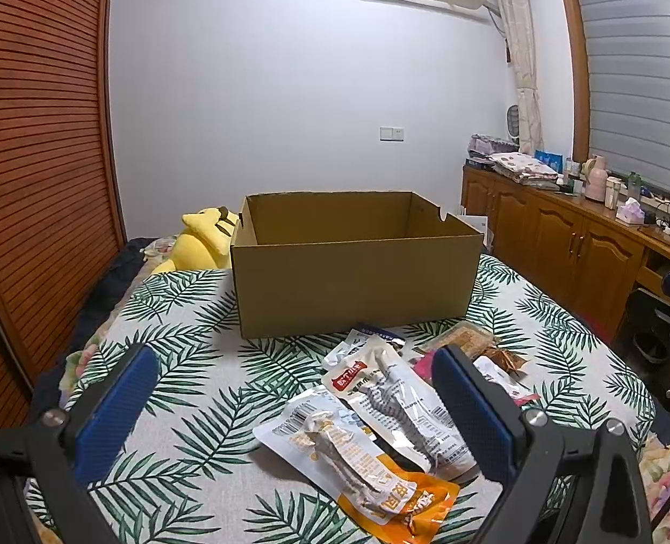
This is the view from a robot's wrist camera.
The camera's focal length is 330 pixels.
**Question:** How far back from the cardboard box at x=353, y=282 is the point at x=201, y=140 along the optical axis in m?
**Answer:** 1.493 metres

**Question:** Is the point at x=79, y=146 or the orange-ended pouch at x=369, y=481 the nearer one?
**Answer:** The orange-ended pouch at x=369, y=481

**Question:** I'd like the distance from the camera to the point at x=463, y=51. In m, please.
**Answer:** 1.883 metres

**Question:** How far away from the viewer does the point at x=124, y=511 sit in m?
**Answer:** 0.164 metres

**Question:** how far away is the point at x=470, y=204 from the camera in this shot
In m, please.
**Answer:** 2.251 metres

**Question:** Which one is more in the foreground, the point at x=226, y=36 or the point at x=429, y=267?
**Answer:** The point at x=429, y=267

**Question:** Please determine how far apart the orange-ended pouch at x=369, y=481 and the point at x=201, y=140 are. In m, please.
**Answer:** 2.127 metres

